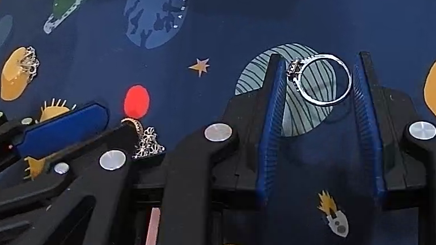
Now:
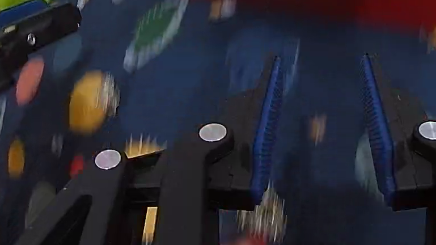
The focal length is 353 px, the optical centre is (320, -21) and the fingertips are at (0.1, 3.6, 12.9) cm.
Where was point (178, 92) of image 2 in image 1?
[84, 48]
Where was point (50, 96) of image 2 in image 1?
out of view
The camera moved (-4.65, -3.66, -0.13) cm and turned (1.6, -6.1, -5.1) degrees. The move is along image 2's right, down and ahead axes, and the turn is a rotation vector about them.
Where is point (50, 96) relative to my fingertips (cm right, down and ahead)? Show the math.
Match in image 1: out of view, so can't triangulate
Depth by eye ≈ 22.8 cm
Right of the camera ≈ -23.7 cm
Down from the camera ≈ 10.3 cm
From the fingertips = (right, down, depth) - fingertips = (-23.7, 10.3, 22.8) - (0.1, 3.6, 12.9) = (-23.8, 6.7, 9.9) cm
Between the fingers? no
